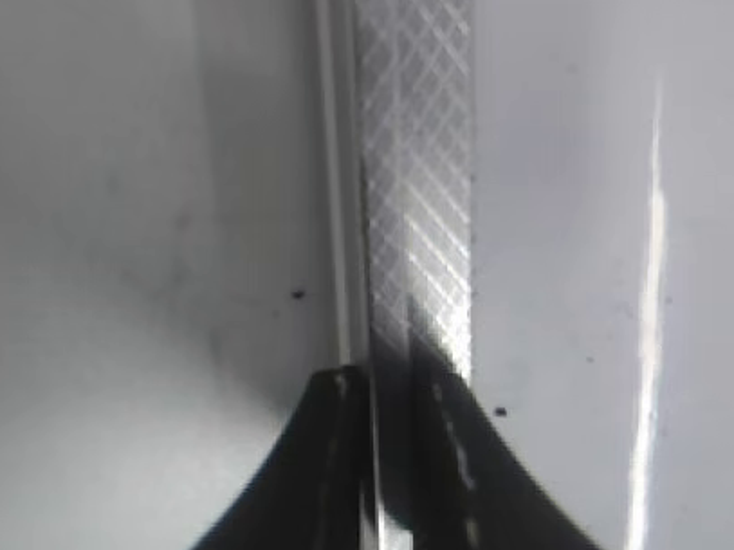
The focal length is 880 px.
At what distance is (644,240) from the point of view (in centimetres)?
12.6

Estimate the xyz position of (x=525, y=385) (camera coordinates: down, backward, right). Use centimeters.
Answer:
(1.6, -12.9, 2.3)

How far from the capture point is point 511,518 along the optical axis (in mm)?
85

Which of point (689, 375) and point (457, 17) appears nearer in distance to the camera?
point (457, 17)

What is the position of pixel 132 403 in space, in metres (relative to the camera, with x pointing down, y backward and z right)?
(0.016, -0.113, -0.030)

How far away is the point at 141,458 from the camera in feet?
0.383

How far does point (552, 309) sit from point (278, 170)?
1.76 inches

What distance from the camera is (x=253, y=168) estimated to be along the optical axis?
10.6cm

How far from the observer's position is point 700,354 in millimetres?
137

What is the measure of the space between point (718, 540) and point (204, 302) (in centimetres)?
9.9

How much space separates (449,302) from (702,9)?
50mm

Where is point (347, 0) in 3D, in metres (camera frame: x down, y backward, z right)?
(-0.031, -0.097, -0.002)

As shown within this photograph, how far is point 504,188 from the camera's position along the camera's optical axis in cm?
11.6

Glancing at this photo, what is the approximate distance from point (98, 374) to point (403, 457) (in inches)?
1.59

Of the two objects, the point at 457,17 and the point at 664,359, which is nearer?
the point at 457,17

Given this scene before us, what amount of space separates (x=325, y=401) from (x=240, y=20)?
46 millimetres

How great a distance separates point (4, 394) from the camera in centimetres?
10.8

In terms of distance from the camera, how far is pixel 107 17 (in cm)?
9.5

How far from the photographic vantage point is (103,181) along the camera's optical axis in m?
0.101

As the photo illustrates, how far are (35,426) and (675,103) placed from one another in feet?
0.303
